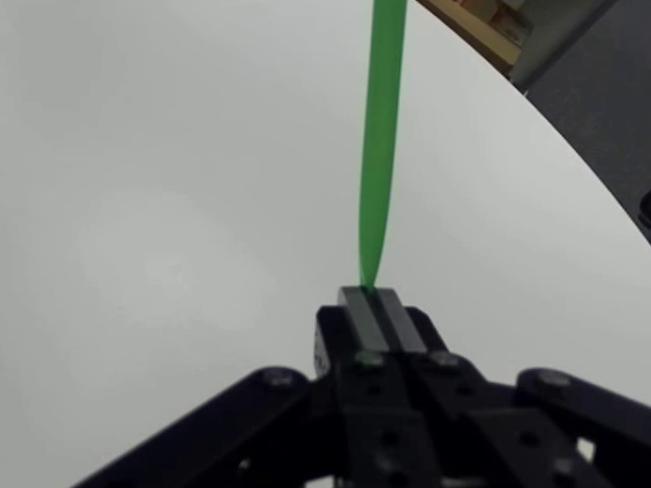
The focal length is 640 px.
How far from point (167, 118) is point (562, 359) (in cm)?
36.9

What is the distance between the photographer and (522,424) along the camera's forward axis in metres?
0.105

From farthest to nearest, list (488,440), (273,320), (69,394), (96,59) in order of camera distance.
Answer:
(96,59)
(273,320)
(69,394)
(488,440)

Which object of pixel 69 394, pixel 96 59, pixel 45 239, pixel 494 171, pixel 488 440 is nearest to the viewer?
pixel 488 440

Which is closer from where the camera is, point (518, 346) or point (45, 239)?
point (45, 239)

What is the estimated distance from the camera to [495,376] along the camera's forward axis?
0.490 m

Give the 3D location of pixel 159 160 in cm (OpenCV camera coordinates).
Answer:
(-11.6, -5.9, 43.9)

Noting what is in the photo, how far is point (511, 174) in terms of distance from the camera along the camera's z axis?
0.697 m

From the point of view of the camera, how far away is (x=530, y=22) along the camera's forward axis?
2.168m

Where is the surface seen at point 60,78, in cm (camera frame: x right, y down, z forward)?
(-18.8, -11.8, 43.6)

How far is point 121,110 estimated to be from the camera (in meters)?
0.449

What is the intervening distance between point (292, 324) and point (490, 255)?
0.787ft

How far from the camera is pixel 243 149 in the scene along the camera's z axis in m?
0.495

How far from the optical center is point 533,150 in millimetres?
759

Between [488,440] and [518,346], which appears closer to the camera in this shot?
[488,440]

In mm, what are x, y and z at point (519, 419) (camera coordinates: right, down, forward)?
(30, 28, 106)

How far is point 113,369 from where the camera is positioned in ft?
1.080

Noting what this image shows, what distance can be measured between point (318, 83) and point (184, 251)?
269mm

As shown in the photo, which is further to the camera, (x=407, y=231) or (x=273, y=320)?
(x=407, y=231)

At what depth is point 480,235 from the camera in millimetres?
595

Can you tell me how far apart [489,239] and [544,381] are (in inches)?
19.09

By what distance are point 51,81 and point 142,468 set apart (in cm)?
40.1

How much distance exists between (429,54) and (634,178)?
8.208 feet
